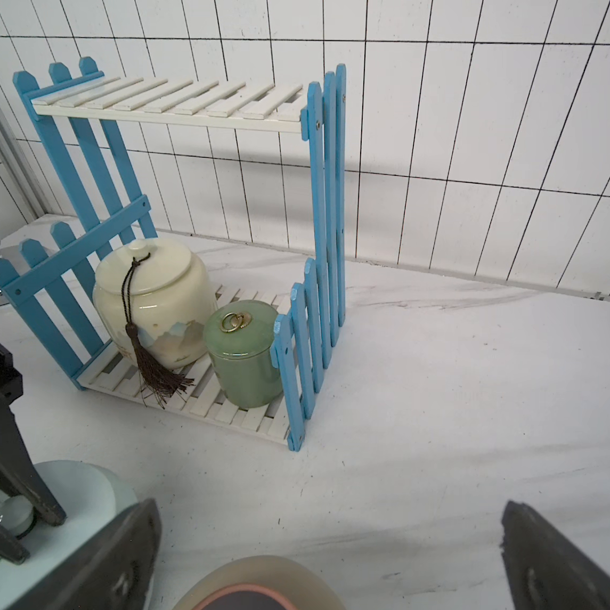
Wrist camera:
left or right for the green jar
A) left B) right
A
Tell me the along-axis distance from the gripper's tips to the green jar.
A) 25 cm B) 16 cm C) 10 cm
A
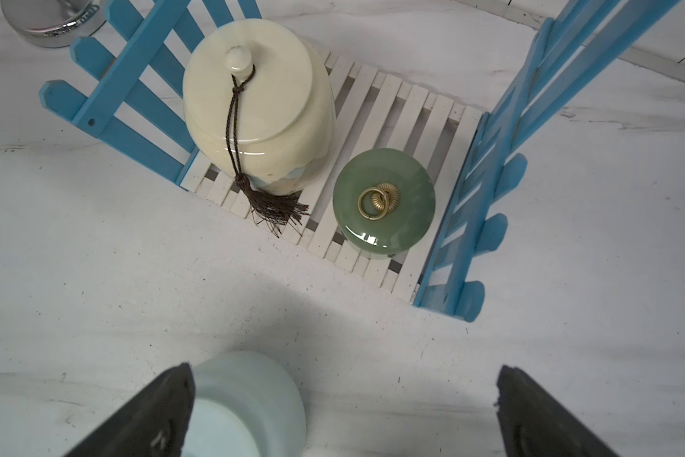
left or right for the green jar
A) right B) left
A
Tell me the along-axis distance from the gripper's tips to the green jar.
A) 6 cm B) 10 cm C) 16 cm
C
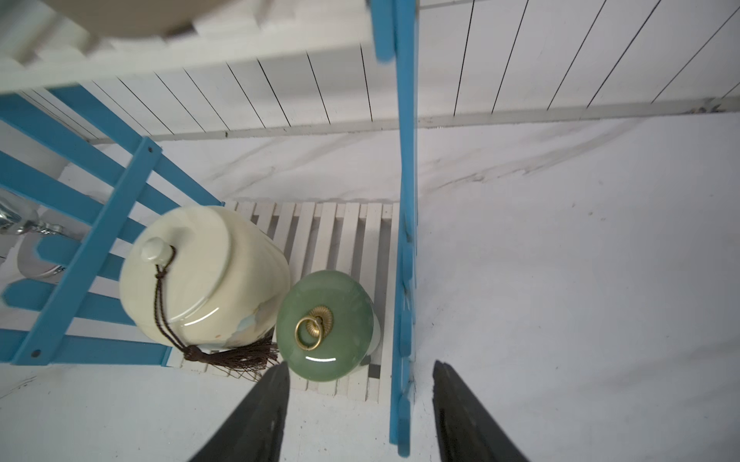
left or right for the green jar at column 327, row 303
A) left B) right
A
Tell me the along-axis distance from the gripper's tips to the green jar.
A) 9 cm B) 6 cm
A
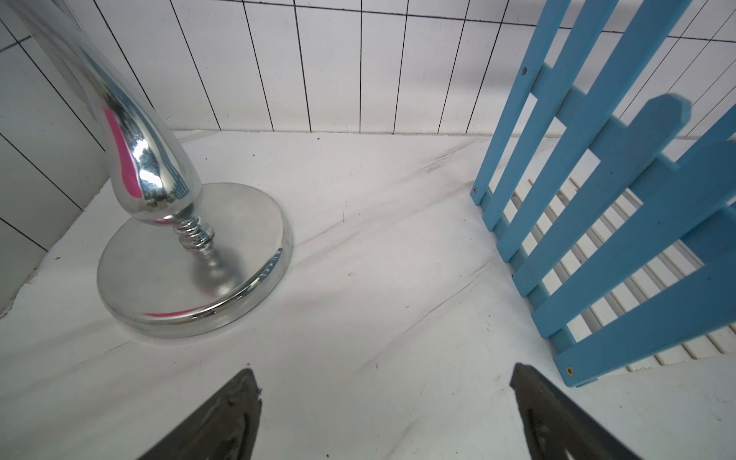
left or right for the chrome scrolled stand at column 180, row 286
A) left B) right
A
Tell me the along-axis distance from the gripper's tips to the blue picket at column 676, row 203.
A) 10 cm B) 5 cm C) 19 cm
B
